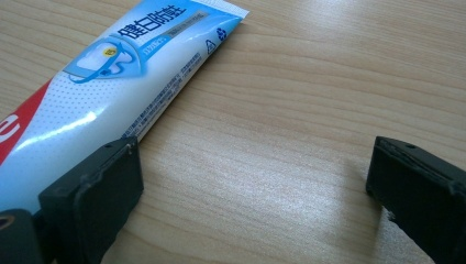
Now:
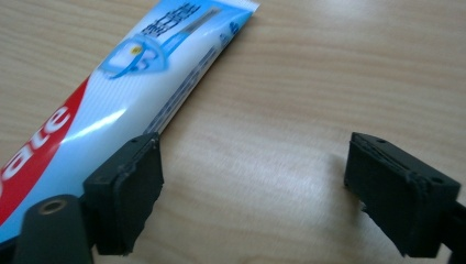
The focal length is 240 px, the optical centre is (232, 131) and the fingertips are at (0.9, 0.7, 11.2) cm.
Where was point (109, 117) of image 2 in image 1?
[72, 126]
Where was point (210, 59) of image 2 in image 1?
[194, 67]
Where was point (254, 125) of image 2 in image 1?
[241, 141]
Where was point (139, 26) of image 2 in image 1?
[115, 27]
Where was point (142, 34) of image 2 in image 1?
[118, 35]
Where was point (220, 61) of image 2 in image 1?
[205, 69]
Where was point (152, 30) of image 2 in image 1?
[130, 31]
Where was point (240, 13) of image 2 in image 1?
[228, 19]
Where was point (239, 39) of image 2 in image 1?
[226, 46]
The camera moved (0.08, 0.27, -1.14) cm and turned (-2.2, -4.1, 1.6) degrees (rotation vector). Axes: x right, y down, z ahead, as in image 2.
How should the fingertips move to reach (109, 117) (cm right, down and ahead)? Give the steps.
Same point in image 1: (72, 126)
Lens distortion: small
With the camera's turn undone = (72, 126) rotated by (2.2, 4.1, -1.6) degrees = (95, 121)
Disparity in x = 95 - 109 = -14 px
Pixels from centre = 95 - 232 = -137 px
Depth = (focal length * move right - pixels from centre * move ahead) / disparity = (240 * 0.08 - (-137) * (-1.14)) / (-14) = (19.2 - 156.18) / (-14) = -136.98 / (-14) = 9.8 cm
Right of the camera = (x - centre x) * depth / focal length = (109 - 232) * 9.8 / 240 = -5.0 cm
Down from the camera = (y - centre y) * depth / focal length = (117 - 131) * 9.8 / 240 = -0.6 cm
From the fingertips = (right, down, depth) - fingertips = (-5.0, -0.6, 9.8) - (0.9, 0.7, 11.2) = (-5.9, -1.3, -1.4) cm
Between the fingers? no
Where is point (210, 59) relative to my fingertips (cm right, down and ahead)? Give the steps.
Same point in image 1: (194, 67)
Lens distortion: small
With the camera's turn undone = (194, 67) rotated by (2.2, 4.1, -1.6) degrees = (209, 59)
Disparity in x = 209 - 210 = -1 px, too small to triangulate
Depth: about 12.5 cm
Right of the camera = (x - centre x) * depth / focal length = (210 - 232) * 12.5 / 240 = -1.1 cm
Down from the camera = (y - centre y) * depth / focal length = (59 - 131) * 12.5 / 240 = -3.8 cm
From the fingertips = (right, down, depth) - fingertips = (-1.1, -3.8, 12.5) - (0.9, 0.7, 11.2) = (-2.0, -4.5, 1.3) cm
Between the fingers? no
